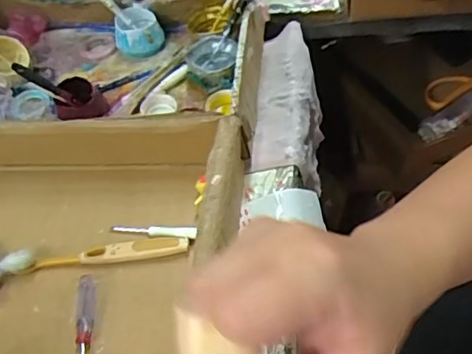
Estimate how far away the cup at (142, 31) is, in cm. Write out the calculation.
Edges: (138, 3), (138, 59)
True size ~ 5.5 cm
Size in pixels = 59 - 3 = 56 px
Focal length ~ 530 px
Depth = focal length * true size / size in pixels = 530 * 5.5 / 56 = 52.1 cm
